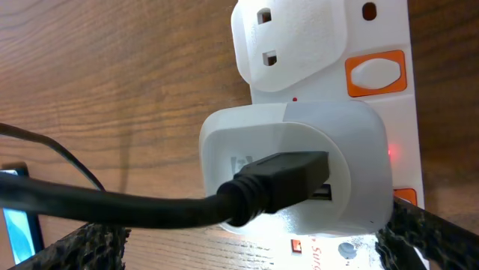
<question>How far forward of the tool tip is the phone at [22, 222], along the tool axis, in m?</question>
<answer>Approximately 0.150 m.</answer>
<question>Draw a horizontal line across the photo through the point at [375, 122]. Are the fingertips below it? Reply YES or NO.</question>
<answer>YES.</answer>
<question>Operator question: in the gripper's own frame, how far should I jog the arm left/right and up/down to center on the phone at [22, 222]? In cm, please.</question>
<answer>26.4 cm left, 15.0 cm down.</answer>
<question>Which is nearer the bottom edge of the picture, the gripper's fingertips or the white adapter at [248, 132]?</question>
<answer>The gripper's fingertips.</answer>
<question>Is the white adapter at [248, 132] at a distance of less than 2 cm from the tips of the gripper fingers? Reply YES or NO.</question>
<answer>NO.</answer>
